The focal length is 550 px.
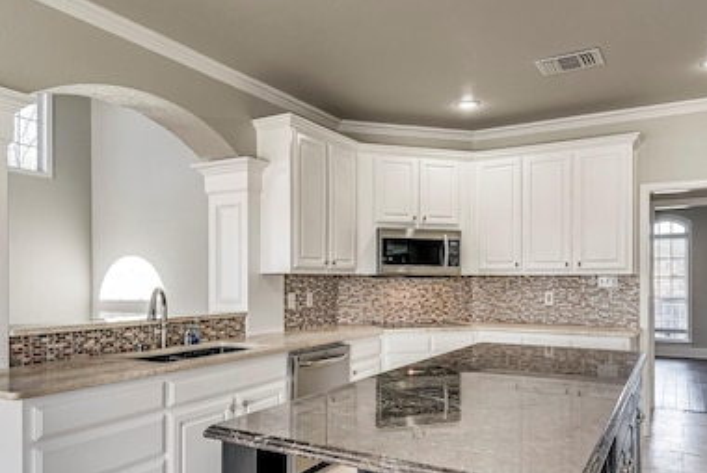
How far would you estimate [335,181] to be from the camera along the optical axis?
172 inches

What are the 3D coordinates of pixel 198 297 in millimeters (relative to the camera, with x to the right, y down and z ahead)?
(-1611, 656, 5907)

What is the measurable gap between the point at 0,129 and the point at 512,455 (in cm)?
256

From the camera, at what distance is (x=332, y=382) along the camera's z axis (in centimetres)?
369

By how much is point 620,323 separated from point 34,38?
435 centimetres

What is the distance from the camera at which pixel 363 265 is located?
4.54 metres

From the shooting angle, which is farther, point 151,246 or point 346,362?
point 151,246

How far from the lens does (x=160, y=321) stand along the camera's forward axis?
10.7 ft

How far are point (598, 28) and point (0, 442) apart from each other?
339 cm

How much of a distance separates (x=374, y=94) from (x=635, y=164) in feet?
7.04

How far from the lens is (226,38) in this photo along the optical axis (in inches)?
130

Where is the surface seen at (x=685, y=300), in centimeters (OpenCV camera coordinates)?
(551, 106, 852)

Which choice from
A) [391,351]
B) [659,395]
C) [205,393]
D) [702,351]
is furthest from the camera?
[702,351]

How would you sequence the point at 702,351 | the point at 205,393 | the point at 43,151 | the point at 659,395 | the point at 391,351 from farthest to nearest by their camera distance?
the point at 702,351 > the point at 43,151 > the point at 659,395 > the point at 391,351 > the point at 205,393

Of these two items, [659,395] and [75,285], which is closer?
[659,395]

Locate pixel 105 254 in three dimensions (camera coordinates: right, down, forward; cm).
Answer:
(-291, 24, 679)

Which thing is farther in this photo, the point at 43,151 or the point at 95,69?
the point at 43,151

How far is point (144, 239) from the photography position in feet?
20.9

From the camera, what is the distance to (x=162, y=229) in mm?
6182

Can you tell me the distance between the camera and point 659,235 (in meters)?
8.83

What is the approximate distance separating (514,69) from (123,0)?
2312 millimetres

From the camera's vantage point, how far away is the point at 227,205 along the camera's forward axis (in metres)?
4.04

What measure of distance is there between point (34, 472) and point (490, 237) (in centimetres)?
367
